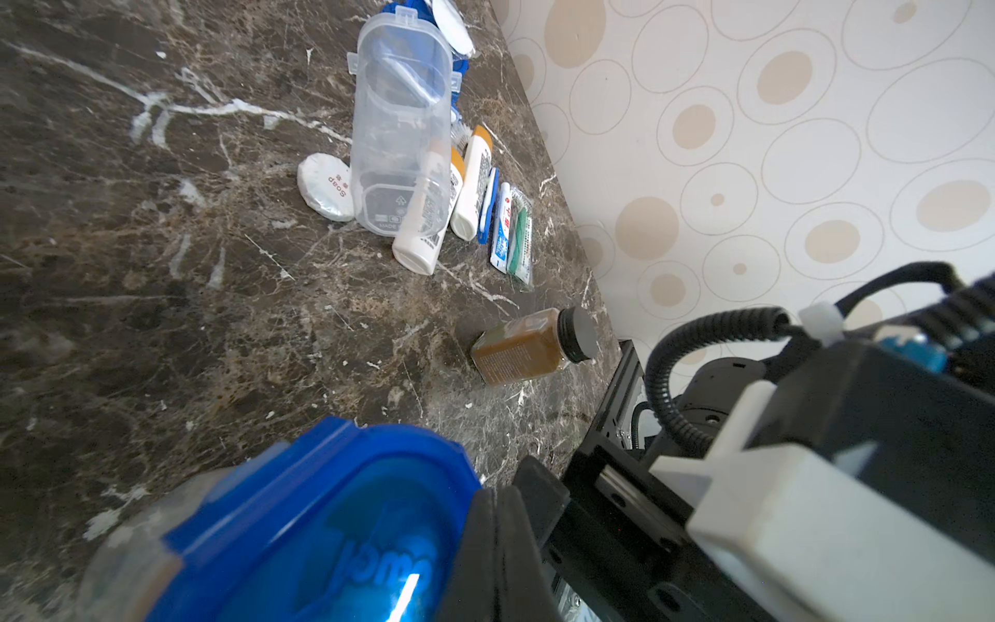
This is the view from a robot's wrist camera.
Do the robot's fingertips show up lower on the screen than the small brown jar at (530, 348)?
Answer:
yes
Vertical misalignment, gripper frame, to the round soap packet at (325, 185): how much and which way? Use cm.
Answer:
5 up
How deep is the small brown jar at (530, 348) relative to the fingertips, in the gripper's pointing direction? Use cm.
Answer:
18
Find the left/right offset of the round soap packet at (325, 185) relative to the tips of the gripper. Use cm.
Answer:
12 to the left
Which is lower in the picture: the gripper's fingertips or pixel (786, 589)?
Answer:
pixel (786, 589)
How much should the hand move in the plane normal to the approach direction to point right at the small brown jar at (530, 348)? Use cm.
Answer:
3 to the right, 7 down
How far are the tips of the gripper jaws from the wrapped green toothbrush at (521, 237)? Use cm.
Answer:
35
